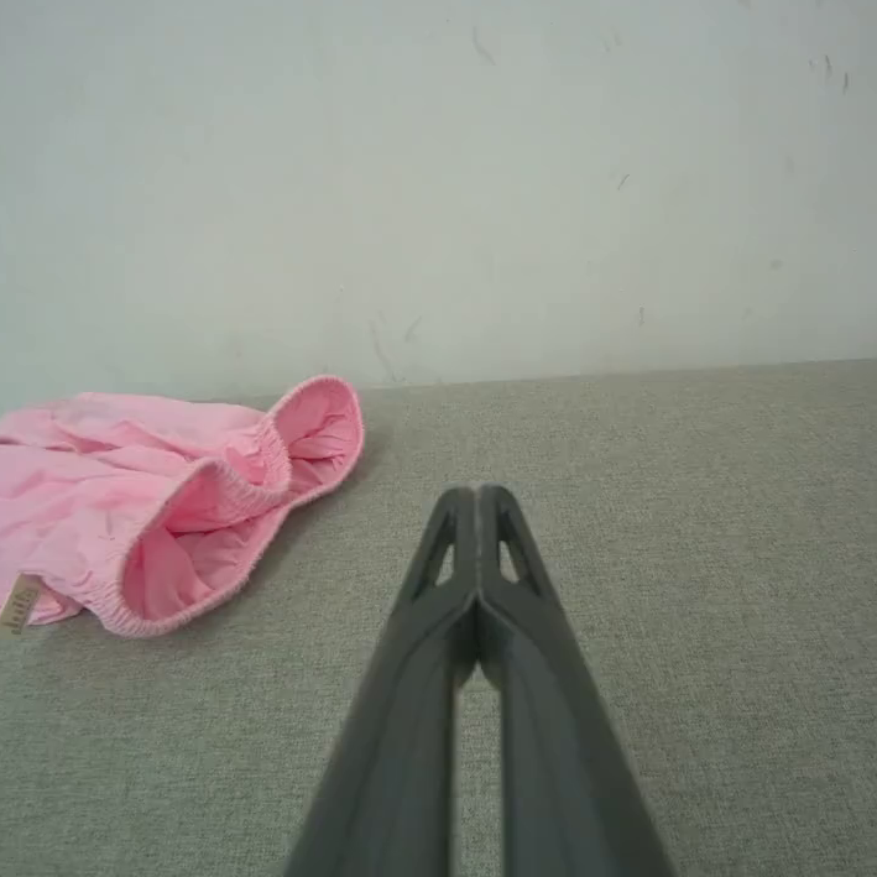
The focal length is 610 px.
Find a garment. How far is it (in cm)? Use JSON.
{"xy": [119, 495], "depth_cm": 31.9}
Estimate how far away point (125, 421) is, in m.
0.400
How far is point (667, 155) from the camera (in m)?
0.522
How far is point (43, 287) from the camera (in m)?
0.581
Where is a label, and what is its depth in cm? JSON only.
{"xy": [9, 625], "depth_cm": 26.6}
